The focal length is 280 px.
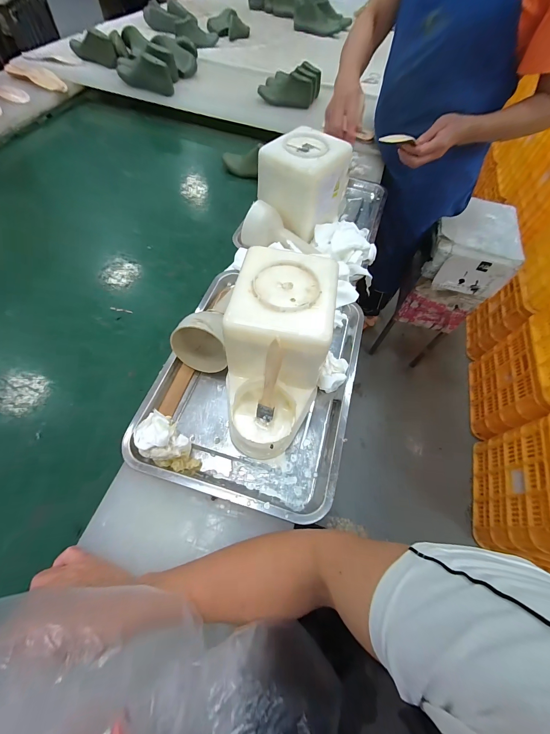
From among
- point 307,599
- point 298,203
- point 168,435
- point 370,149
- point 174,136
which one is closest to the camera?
point 307,599

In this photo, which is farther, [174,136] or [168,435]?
[174,136]

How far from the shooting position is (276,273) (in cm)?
35.9

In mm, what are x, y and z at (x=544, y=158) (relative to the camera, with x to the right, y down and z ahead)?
(1238, -955, 1288)

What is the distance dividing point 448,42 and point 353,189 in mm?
293

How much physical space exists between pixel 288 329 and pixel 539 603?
263 mm

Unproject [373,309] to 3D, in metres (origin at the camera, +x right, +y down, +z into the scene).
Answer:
(0.469, -0.273, 1.342)

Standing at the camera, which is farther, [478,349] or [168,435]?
[478,349]

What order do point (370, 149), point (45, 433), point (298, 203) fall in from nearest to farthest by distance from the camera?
point (45, 433), point (298, 203), point (370, 149)

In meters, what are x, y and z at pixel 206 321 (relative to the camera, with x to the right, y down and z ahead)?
(-0.097, -0.064, 0.397)

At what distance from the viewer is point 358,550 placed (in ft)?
0.862

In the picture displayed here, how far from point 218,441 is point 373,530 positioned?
3.003 feet

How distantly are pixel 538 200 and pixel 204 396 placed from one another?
1720mm

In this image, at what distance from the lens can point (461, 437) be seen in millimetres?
1226

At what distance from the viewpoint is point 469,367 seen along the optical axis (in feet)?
4.825

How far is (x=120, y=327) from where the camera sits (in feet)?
1.811

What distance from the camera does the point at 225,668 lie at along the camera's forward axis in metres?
0.246

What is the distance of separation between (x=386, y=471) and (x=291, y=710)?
101.4 cm

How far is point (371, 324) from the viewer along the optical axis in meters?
1.467

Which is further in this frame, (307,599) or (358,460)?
(358,460)

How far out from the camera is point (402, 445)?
1.190 metres

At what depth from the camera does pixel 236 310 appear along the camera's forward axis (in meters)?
0.324

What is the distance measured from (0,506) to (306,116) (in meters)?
1.288
